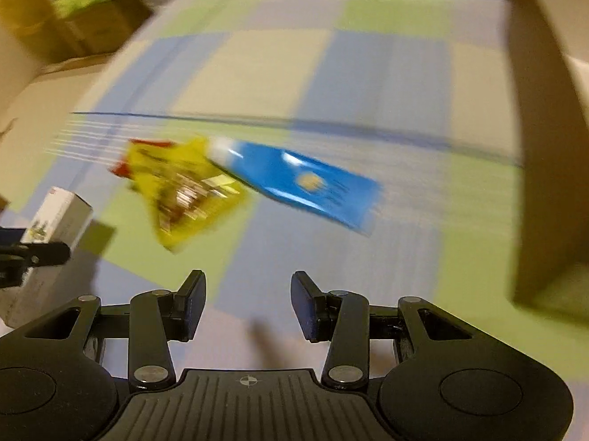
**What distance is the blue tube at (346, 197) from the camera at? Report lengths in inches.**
9.4 inches

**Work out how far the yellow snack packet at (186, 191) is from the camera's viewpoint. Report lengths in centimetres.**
26.8 centimetres

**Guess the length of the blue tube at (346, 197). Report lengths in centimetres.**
13.8 centimetres

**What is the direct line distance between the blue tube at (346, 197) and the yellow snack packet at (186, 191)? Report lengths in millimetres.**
126 millimetres

